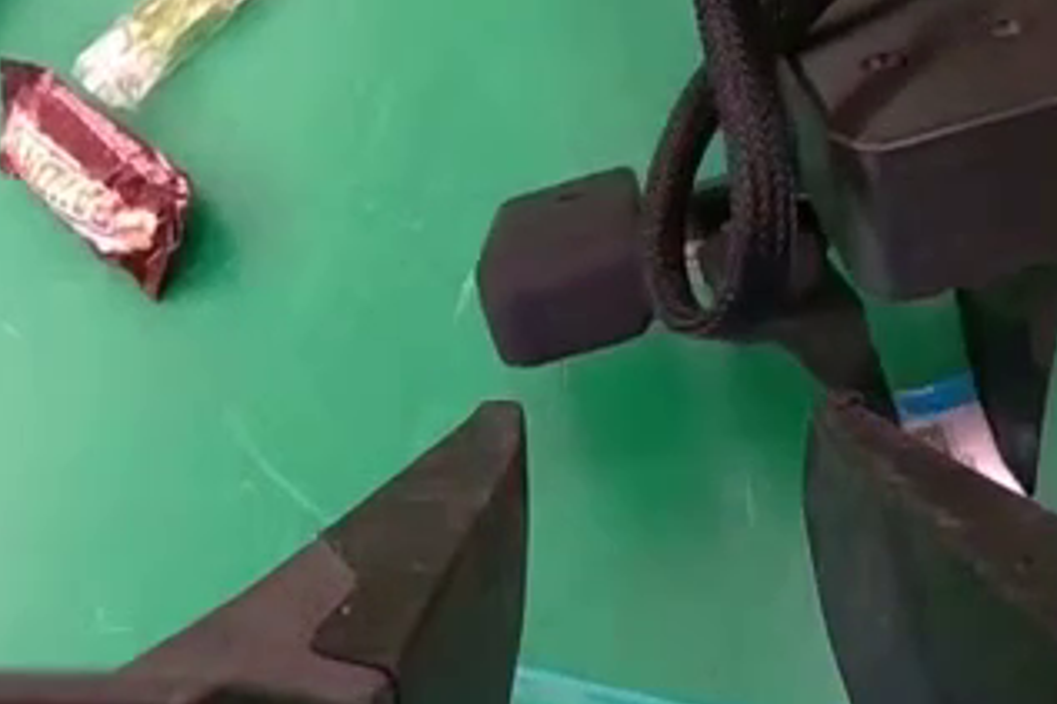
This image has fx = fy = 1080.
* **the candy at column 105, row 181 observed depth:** 13.2 in
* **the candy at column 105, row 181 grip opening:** 1.3 in
